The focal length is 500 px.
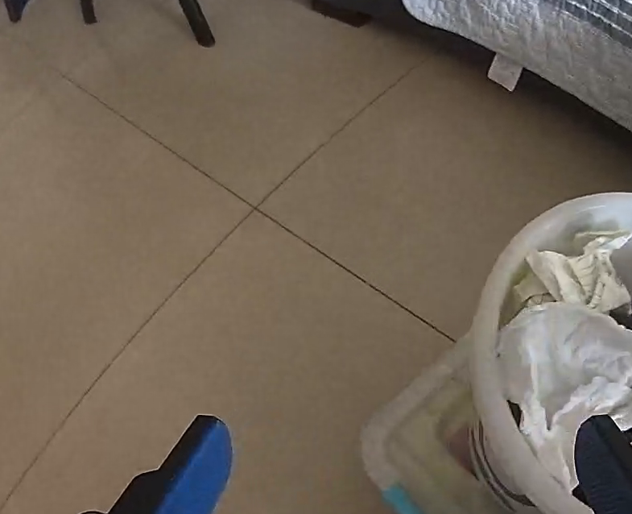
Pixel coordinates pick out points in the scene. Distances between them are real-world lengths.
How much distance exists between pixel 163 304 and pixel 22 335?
210 mm

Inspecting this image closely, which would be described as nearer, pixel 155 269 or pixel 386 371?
pixel 386 371

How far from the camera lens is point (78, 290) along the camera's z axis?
22.84 inches

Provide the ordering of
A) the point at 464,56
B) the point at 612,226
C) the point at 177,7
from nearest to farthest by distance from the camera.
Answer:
the point at 612,226 → the point at 464,56 → the point at 177,7

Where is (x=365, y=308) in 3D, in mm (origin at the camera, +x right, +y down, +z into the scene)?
(53, 57, 535)

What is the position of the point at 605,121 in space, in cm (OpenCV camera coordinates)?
(44.0, -22.2, 65.6)

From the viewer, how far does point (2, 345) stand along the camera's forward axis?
549 millimetres

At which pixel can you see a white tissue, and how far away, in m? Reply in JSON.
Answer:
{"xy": [575, 366], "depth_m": 0.176}

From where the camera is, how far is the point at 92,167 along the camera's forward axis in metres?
0.68

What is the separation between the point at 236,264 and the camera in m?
0.58

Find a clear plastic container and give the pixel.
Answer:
[429,469]

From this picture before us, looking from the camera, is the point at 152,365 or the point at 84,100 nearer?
the point at 152,365

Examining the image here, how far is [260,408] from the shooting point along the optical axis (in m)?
0.49

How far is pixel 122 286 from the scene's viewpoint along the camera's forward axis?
1.893ft

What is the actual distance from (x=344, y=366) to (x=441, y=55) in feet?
1.75

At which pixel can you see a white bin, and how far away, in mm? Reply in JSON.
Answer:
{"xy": [583, 221], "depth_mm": 231}

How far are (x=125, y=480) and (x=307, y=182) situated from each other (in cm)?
41.6

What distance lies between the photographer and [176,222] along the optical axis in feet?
2.02

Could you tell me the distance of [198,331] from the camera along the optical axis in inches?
21.24

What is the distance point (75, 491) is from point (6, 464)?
0.11 m
